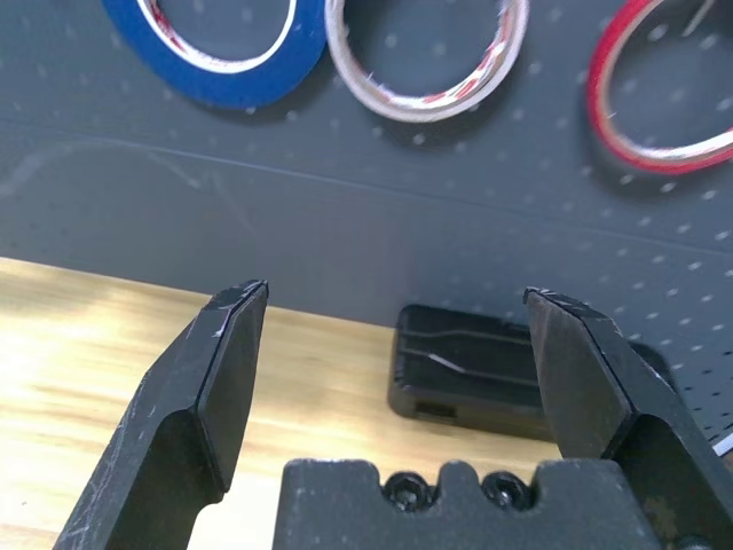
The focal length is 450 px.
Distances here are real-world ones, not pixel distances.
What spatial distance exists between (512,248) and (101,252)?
315 millimetres

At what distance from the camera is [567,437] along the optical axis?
9.8 cm

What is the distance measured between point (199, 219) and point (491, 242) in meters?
0.206

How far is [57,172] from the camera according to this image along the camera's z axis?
31.1 cm

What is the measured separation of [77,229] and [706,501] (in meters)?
0.393

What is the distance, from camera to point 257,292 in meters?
0.114

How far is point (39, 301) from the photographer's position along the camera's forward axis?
0.353 metres

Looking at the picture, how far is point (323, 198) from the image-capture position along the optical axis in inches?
11.75

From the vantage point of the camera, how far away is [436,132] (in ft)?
0.843

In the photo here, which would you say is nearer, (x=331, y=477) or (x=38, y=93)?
(x=331, y=477)

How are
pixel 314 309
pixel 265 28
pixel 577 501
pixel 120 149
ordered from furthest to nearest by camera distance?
pixel 314 309 → pixel 120 149 → pixel 265 28 → pixel 577 501

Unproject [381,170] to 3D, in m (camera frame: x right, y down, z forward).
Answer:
(0.015, -0.066, 0.279)

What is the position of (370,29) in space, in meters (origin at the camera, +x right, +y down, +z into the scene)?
(0.006, -0.123, 0.221)

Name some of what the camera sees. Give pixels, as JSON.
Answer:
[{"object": "red ring", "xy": [608, 126]}]

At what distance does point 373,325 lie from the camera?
0.372m

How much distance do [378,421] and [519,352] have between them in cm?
11.3

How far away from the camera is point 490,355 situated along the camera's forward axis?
32.0cm

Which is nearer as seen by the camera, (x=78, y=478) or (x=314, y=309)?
(x=78, y=478)
